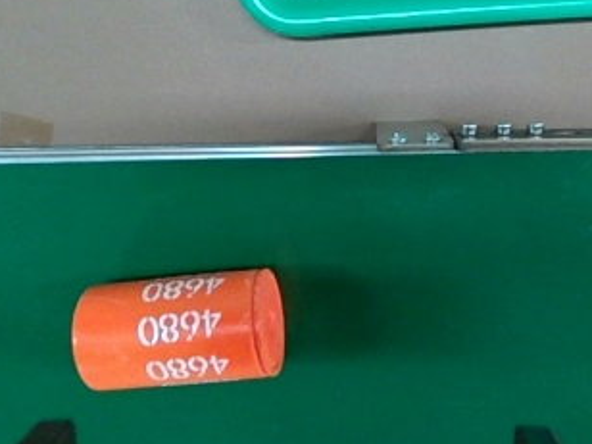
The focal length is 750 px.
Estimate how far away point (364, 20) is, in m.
0.352
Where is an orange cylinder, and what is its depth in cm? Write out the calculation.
Pixel: (177, 325)
Edges: (71, 338), (285, 322)
Apparent size = √((285 - 71)² + (338 - 322)²) = 215 px
Real size ≈ 8.9 cm
Distance = focal length × real size / apparent size = 750 × 8.9 / 215 = 31.0 cm
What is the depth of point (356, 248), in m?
0.329
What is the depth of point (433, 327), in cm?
33.6
